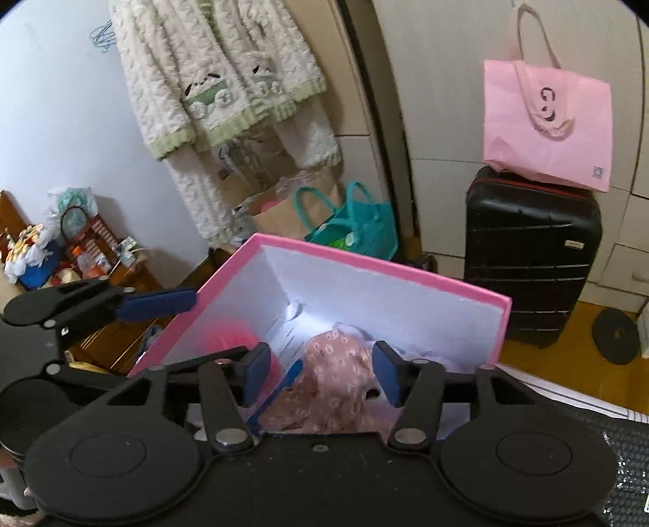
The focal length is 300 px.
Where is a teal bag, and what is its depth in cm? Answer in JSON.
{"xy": [357, 229], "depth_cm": 83.3}
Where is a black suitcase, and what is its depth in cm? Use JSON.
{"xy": [532, 236], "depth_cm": 55.2}
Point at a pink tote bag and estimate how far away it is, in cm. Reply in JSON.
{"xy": [548, 119], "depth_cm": 43.3}
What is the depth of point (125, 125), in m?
0.963
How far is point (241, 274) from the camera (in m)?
0.250
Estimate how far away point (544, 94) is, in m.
0.413
